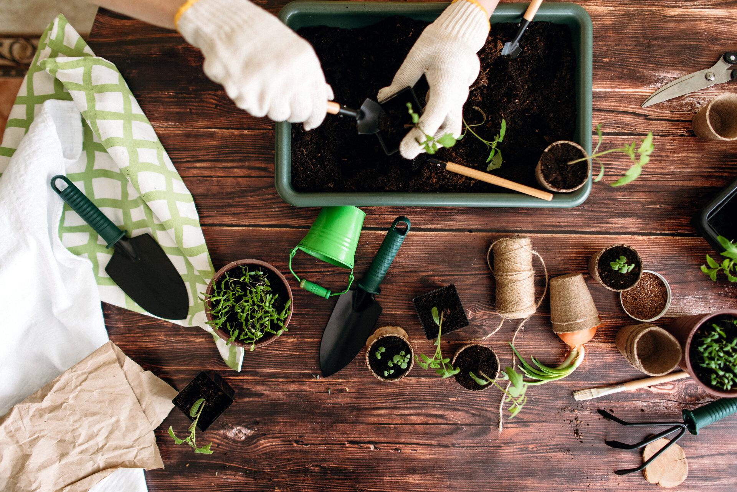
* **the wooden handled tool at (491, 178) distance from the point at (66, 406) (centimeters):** 61.8
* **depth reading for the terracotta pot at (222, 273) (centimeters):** 64.9
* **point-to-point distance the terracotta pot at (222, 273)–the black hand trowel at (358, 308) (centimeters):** 19.2
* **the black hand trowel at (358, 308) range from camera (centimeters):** 69.6
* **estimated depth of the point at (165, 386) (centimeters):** 69.7
